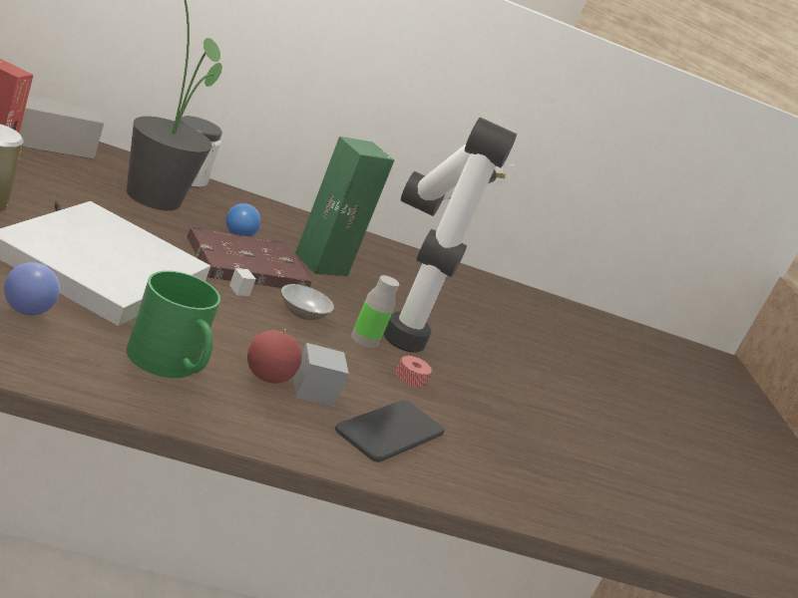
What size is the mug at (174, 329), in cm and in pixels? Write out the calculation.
Physical size ≈ 13.4 cm
Endpoints: (160, 376), (192, 275)
Size in the image = √((192 − 160)² + (376 − 275)²) = 106 px
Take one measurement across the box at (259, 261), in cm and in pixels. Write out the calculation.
Physical size ≈ 17.2 cm
Endpoints: (195, 251), (303, 269)
Size in the image = √((303 − 195)² + (269 − 251)²) = 109 px
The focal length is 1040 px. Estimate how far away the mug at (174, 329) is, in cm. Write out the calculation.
Distance = focal length × physical size ÷ size in the image = 1040 × 13.4 ÷ 106 = 131.5 cm
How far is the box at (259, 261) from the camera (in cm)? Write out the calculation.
Distance = focal length × physical size ÷ size in the image = 1040 × 17.2 ÷ 109 = 164.1 cm
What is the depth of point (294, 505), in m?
2.267
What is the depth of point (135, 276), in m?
1.396
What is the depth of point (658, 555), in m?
1.330
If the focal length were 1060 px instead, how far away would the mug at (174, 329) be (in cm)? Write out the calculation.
Distance = focal length × physical size ÷ size in the image = 1060 × 13.4 ÷ 106 = 134.0 cm
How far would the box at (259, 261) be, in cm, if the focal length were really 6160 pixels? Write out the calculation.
Distance = focal length × physical size ÷ size in the image = 6160 × 17.2 ÷ 109 = 972.0 cm
